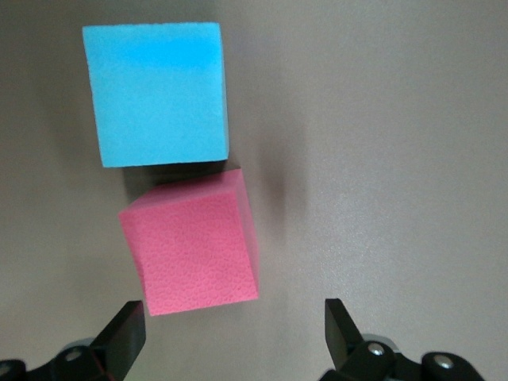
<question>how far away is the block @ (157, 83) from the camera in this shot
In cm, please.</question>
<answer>13.5</answer>
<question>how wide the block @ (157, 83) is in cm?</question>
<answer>5.9</answer>
